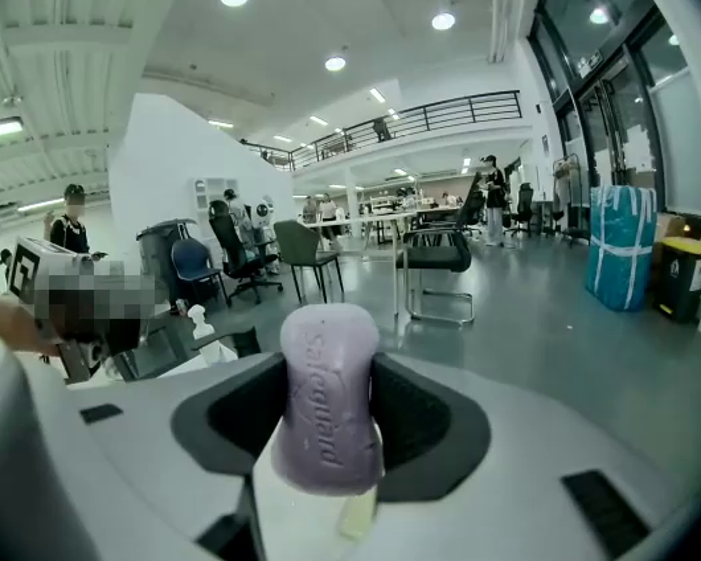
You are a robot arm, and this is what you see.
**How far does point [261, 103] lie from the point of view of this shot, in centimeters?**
475.6 centimeters.

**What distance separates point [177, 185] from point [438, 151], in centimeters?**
They're about 641.7 centimeters apart.

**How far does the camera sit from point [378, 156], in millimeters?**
The depth is 5353 millimeters.

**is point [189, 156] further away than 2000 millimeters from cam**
Yes

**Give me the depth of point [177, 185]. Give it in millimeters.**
That's 2325 millimeters.

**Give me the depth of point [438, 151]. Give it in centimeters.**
490.0 centimeters from the camera.

